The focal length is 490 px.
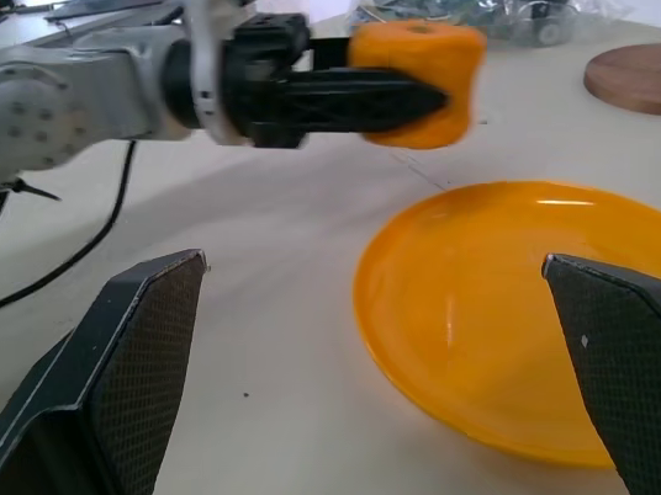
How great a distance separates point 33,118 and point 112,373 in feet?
0.79

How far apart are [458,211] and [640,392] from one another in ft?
0.87

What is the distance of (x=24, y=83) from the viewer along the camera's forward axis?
23.9cm

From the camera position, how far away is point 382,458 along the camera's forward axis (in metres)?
0.21

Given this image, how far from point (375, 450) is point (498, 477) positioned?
51 mm

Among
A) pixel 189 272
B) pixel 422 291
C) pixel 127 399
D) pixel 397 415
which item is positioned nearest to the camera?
pixel 127 399

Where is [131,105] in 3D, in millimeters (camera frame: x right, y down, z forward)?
(-111, -80, 265)

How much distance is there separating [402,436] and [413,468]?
0.01 m

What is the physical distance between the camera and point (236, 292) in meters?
0.31

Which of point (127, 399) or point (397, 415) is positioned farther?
point (397, 415)

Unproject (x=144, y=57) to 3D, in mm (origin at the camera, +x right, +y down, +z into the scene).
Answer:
(-100, -103, 255)

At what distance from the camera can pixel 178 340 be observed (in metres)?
0.08

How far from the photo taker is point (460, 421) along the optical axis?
0.677ft

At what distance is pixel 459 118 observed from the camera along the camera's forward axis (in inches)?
10.00

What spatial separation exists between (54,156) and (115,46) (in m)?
0.07

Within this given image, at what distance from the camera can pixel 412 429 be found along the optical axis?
0.731ft

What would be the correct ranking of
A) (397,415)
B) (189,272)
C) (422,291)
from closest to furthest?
1. (189,272)
2. (397,415)
3. (422,291)

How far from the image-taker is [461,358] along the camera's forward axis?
24.3 centimetres

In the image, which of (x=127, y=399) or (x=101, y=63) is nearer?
(x=127, y=399)

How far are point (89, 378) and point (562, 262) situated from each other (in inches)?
3.44

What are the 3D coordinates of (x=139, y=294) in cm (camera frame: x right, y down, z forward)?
(-2.8, 0.7, 7.1)

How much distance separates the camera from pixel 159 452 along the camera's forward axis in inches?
2.88
